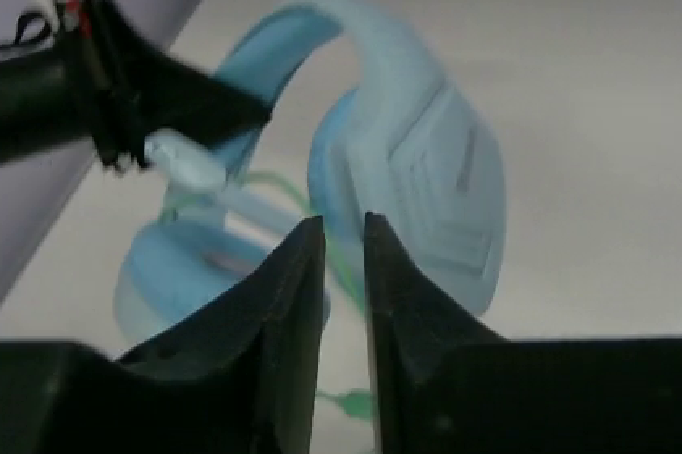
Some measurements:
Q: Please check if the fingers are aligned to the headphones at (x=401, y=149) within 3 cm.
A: nope
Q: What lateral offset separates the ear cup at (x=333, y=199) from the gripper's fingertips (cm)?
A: Around 0.7 cm to the left.
